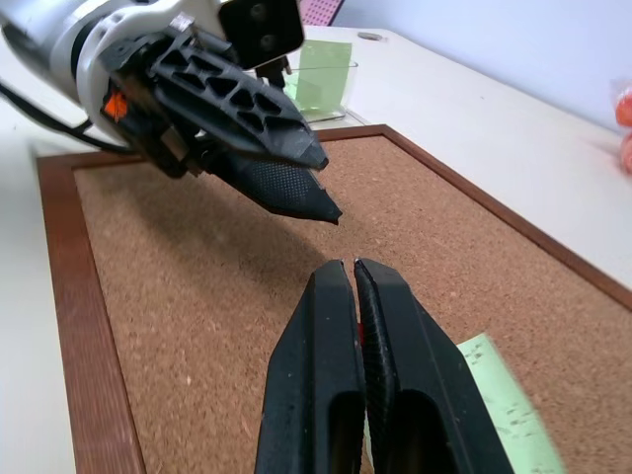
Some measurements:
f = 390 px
Query: Say the depth of the spot at (x=428, y=134).
Result: 0.430 meters
Query: Tell me the distance from the camera to the spot at (x=272, y=340).
Result: 0.167 meters
Query: Who's farther from the camera here, the spot at (x=625, y=334) or the spot at (x=210, y=88)?
Result: the spot at (x=625, y=334)
Query: The spot at (x=402, y=221) — depth?
Result: 0.255 meters
Query: How far do you reckon the spot at (x=428, y=134) is from the spot at (x=625, y=334)?
Result: 0.282 meters
